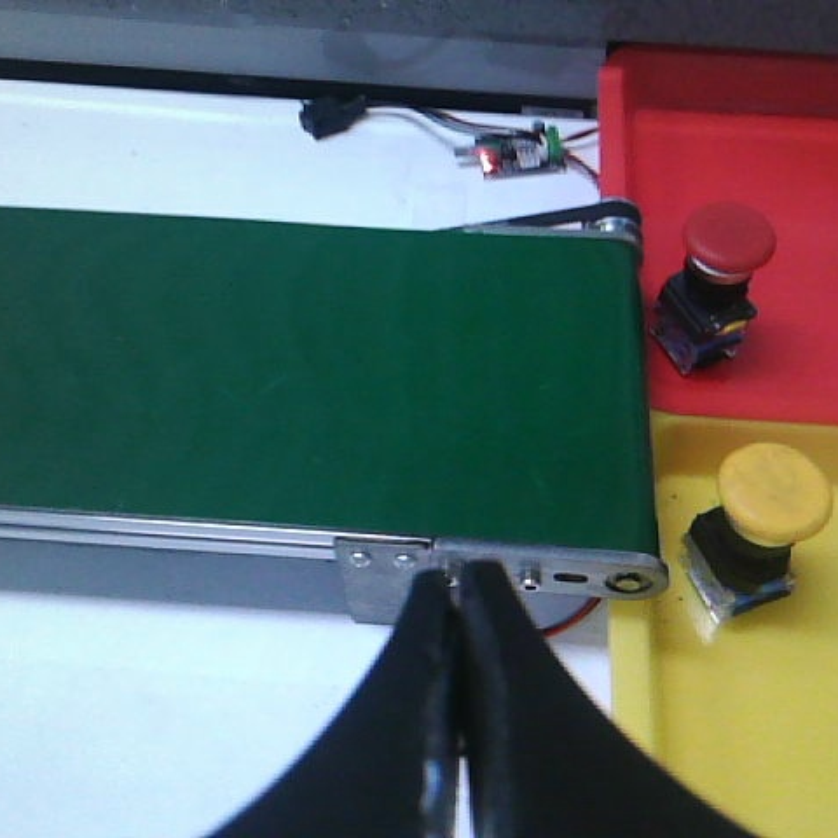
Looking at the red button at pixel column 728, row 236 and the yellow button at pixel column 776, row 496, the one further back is the red button.
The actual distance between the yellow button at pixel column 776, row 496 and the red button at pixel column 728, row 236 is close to 0.122 metres.
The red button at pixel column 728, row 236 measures 0.036 metres across.
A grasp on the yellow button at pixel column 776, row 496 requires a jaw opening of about 0.037 metres.
